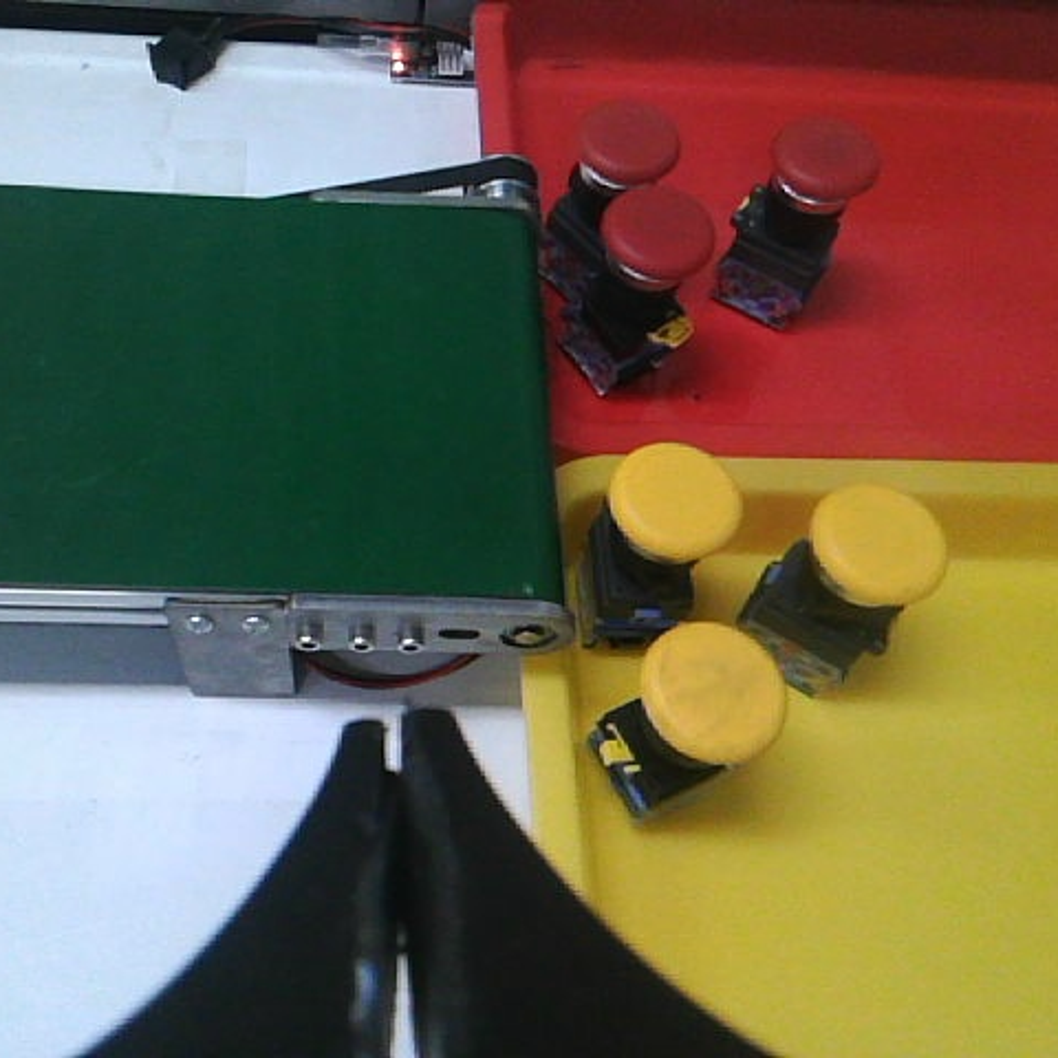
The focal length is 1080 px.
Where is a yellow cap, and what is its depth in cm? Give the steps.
Position in the image: (878, 545)
Edge pixels: (812, 545), (944, 545)
Size in pixels = 944 − 812 = 132 px
Physical size ≈ 3.6 cm
Distance from the camera = focal length × physical size / size in pixels = 1080 × 3.6 / 132 = 29.5 cm
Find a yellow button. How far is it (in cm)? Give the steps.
Position in the image: (713, 684)
Edge pixels: (642, 693), (785, 693)
Size in pixels = 785 − 642 = 143 px
Physical size ≈ 3.6 cm
Distance from the camera = focal length × physical size / size in pixels = 1080 × 3.6 / 143 = 27.2 cm
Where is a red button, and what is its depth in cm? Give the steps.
Position in the image: (629, 142)
Edge pixels: (580, 143), (677, 143)
Size in pixels = 677 − 580 = 97 px
Physical size ≈ 3.4 cm
Distance from the camera = focal length × physical size / size in pixels = 1080 × 3.4 / 97 = 37.9 cm
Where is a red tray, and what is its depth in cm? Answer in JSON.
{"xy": [948, 340], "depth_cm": 44.1}
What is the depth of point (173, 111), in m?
0.492
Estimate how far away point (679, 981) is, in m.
0.315
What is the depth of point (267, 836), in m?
0.333
